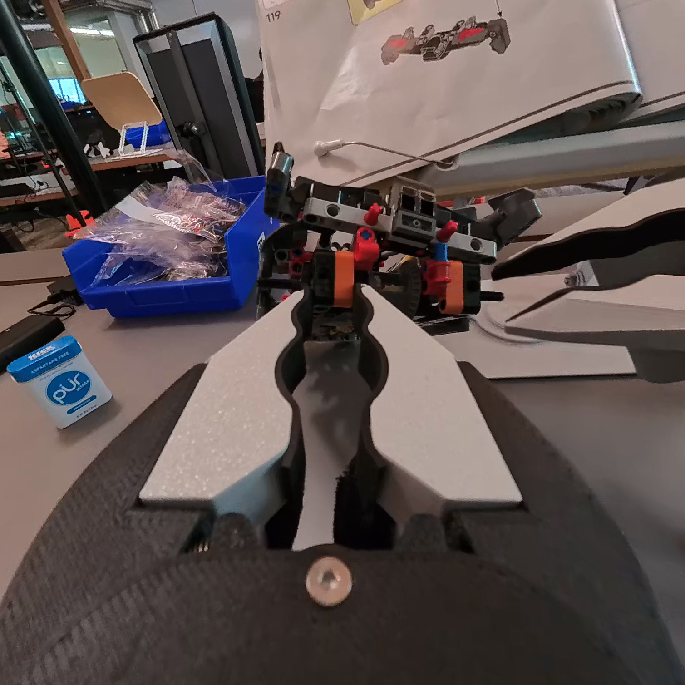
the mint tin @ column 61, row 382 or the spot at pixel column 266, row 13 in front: The spot at pixel column 266, row 13.
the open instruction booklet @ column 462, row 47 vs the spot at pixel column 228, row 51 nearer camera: The open instruction booklet @ column 462, row 47.
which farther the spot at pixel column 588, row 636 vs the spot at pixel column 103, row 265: The spot at pixel column 103, row 265.
